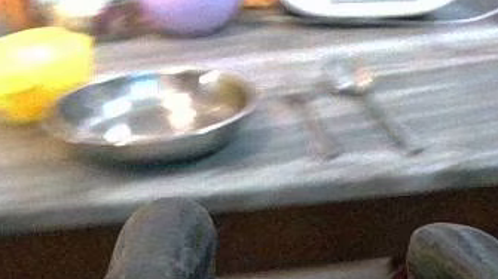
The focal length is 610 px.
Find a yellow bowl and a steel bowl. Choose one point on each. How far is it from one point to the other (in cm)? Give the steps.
Yellow bowl: pixel (23, 71), depth ≈ 45.7 cm
Steel bowl: pixel (144, 112), depth ≈ 47.1 cm
Offset in the image plane ≈ 9.4 cm
Depth offset = 47.1 - 45.7 = 1.4 cm
Distance = sqrt(offset in the image plane^2 + depth offset^2) = sqrt(9.4^2 + 1.4^2) = 9.5 cm
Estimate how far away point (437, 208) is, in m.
0.435
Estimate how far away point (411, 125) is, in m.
0.471
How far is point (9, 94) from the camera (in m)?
0.457
